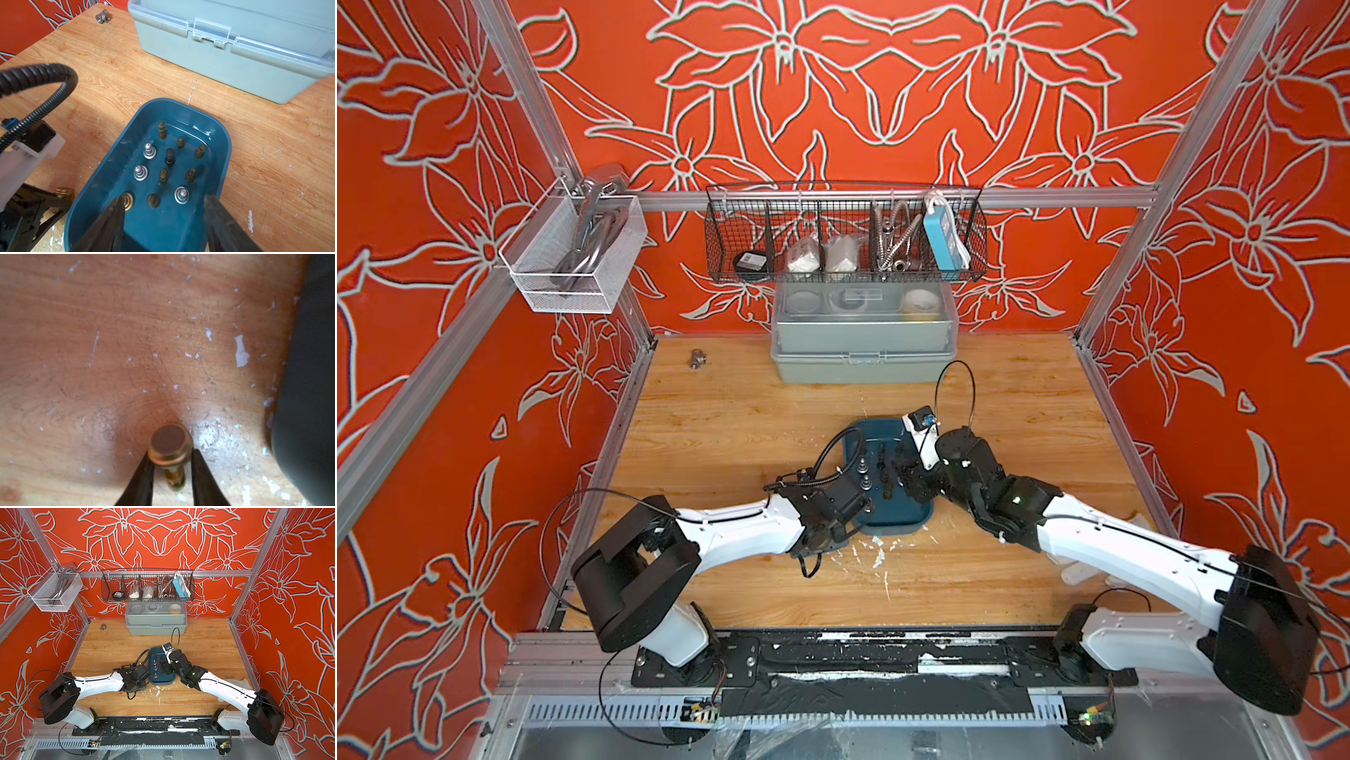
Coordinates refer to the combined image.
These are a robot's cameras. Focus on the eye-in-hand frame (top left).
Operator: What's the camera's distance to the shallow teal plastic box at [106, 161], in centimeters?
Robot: roughly 21.1 centimeters
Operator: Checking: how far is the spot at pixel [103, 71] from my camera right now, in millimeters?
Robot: roughly 394 millimeters
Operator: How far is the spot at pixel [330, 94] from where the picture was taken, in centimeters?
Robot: roughly 34.7 centimeters
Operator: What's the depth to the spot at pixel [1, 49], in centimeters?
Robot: roughly 45.3 centimeters
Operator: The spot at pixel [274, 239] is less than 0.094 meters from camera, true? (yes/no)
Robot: no
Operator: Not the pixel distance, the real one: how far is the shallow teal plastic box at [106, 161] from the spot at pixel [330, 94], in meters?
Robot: roughly 0.517 meters
